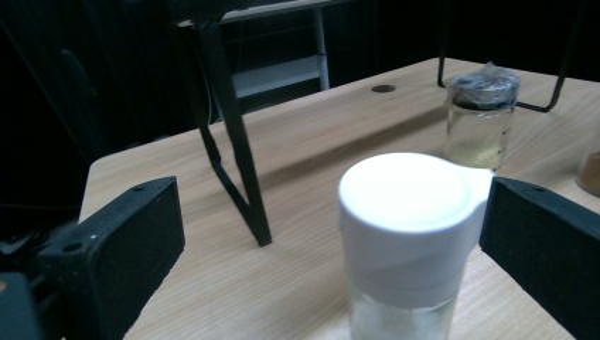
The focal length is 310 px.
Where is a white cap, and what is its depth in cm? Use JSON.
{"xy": [413, 197], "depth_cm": 13.1}
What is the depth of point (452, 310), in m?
0.160
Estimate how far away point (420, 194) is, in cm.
13.2
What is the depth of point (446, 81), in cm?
61.2
